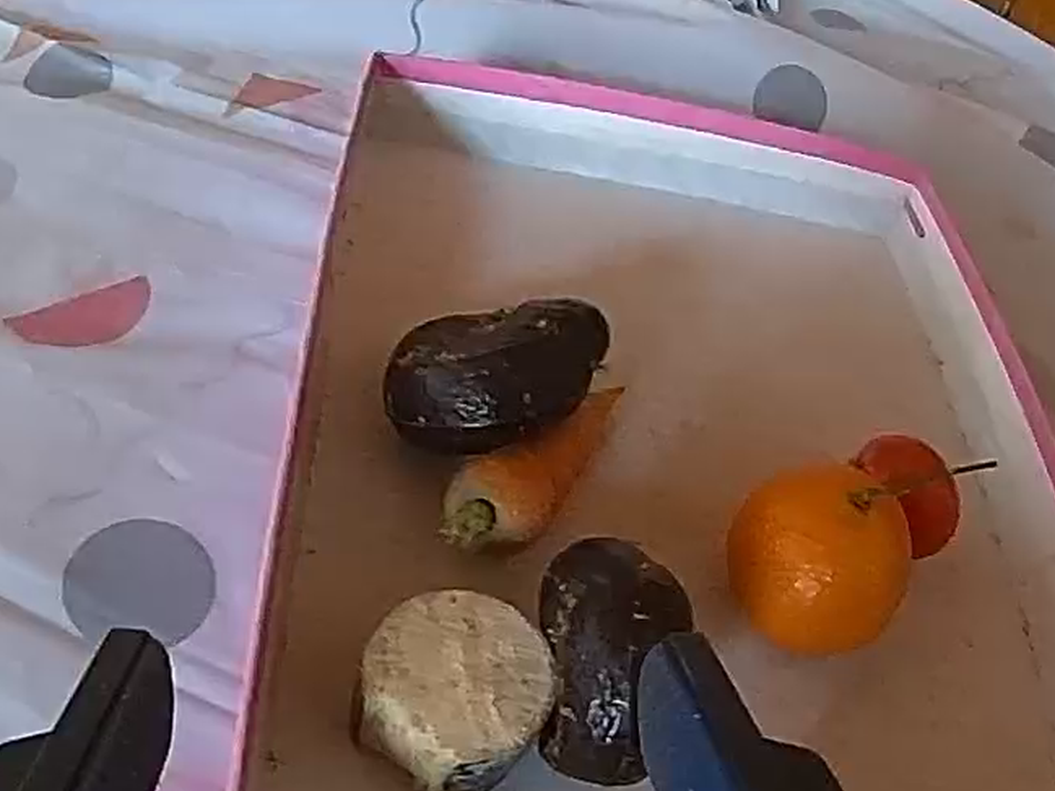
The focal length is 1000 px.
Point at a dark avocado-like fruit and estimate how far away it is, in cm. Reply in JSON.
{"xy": [494, 377], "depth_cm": 19.8}
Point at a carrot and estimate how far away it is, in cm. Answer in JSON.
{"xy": [534, 489], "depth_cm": 19.6}
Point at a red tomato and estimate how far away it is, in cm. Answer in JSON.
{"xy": [922, 484], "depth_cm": 20.6}
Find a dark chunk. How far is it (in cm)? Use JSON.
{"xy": [612, 658], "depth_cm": 15.4}
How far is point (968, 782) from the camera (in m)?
0.183
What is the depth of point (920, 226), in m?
0.290
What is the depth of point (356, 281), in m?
0.257
